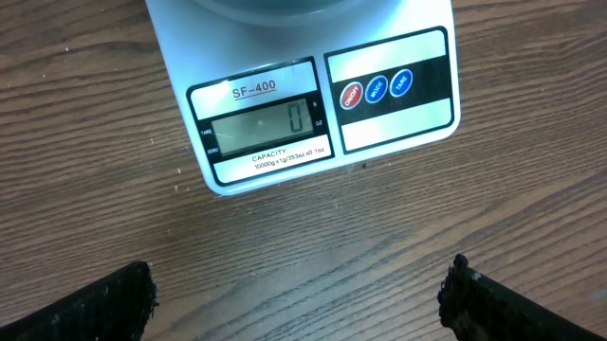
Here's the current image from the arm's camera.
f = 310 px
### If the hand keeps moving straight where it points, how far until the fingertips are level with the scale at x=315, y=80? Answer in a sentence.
Moving straight along its axis, the tool tip reaches the level of the scale at x=315, y=80 after 0.096 m.

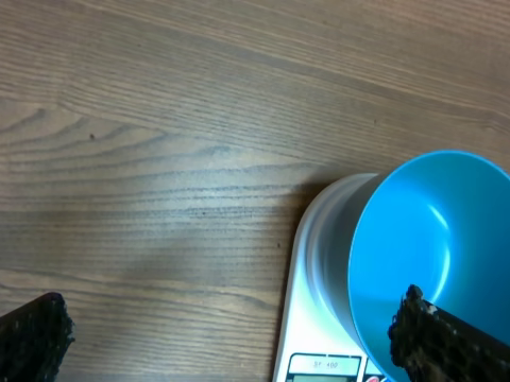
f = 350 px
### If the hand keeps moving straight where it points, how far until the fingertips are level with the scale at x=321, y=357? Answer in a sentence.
Moving straight along its axis, the tool tip reaches the level of the scale at x=321, y=357 after 0.126 m.

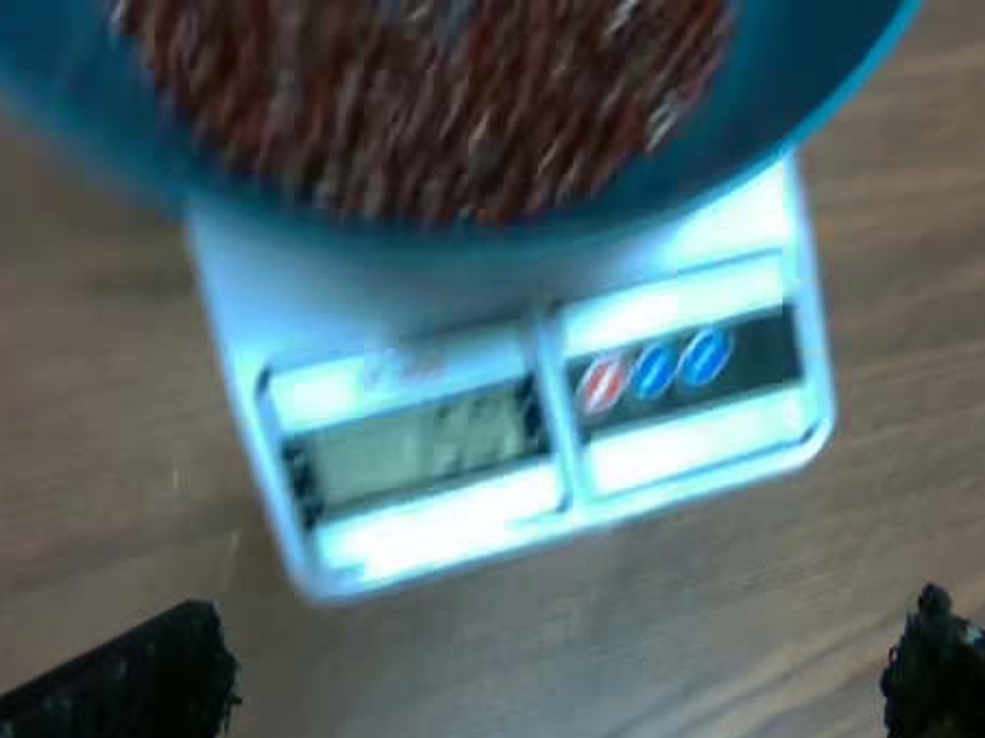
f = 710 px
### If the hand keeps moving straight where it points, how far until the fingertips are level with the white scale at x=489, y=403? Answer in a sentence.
Moving straight along its axis, the tool tip reaches the level of the white scale at x=489, y=403 after 0.091 m.

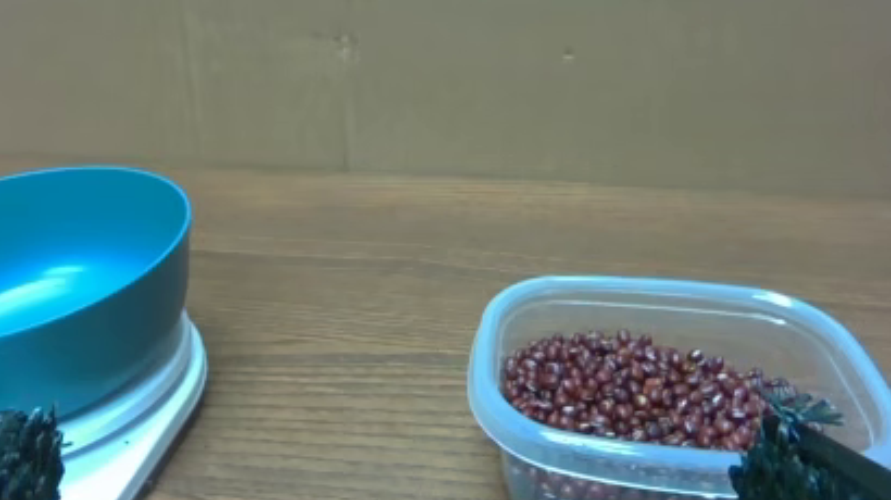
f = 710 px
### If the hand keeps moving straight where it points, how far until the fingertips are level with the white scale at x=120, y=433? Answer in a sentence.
Moving straight along its axis, the tool tip reaches the level of the white scale at x=120, y=433 after 0.174 m.

